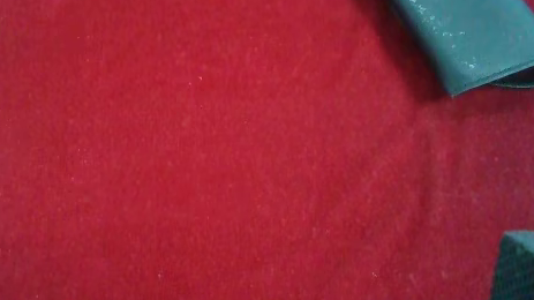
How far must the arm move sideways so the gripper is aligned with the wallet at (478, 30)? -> right by 7.0 in
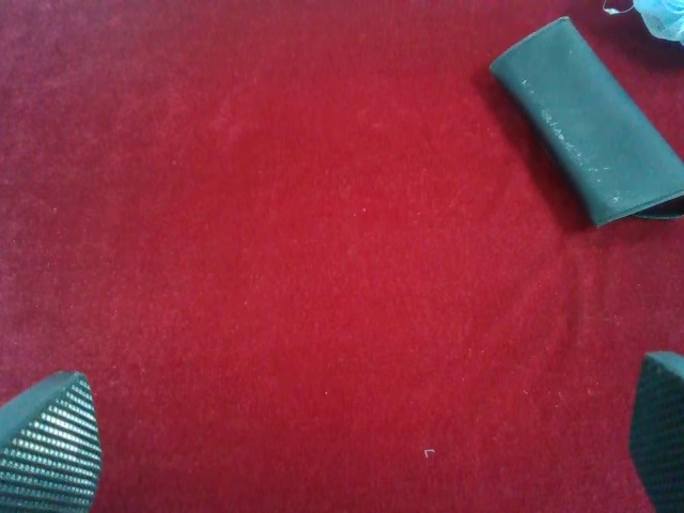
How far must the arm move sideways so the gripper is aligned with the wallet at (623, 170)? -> right by 7.0 in
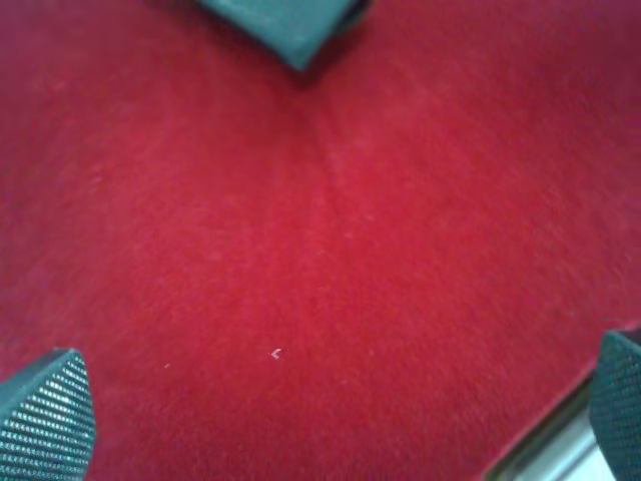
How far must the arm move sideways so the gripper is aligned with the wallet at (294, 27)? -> left by 0.7 in
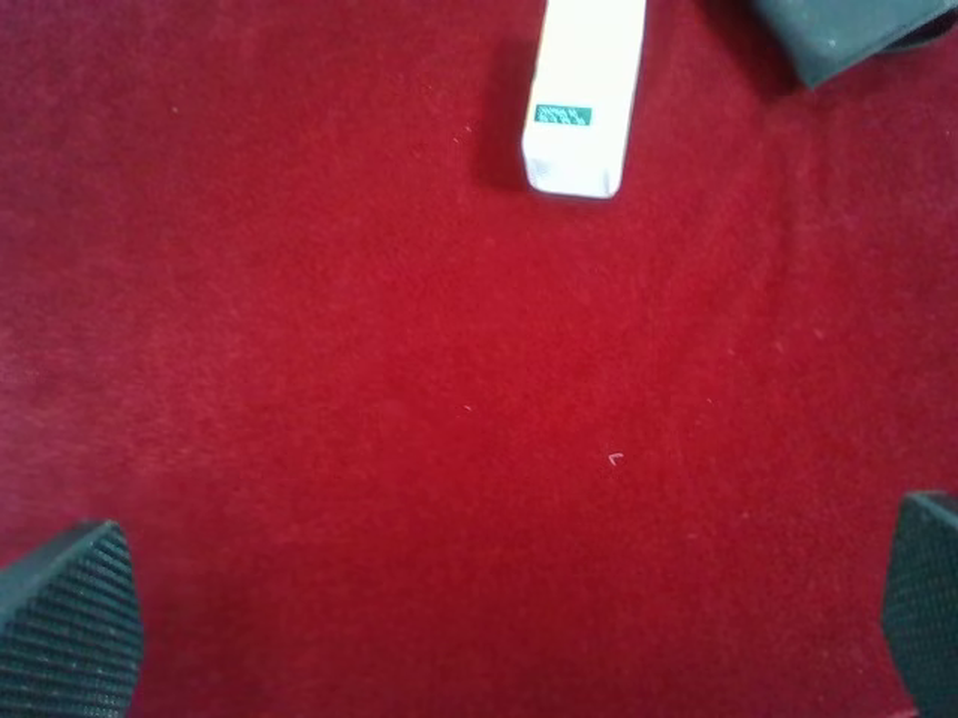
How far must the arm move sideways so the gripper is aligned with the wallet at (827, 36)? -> right by 5.7 in
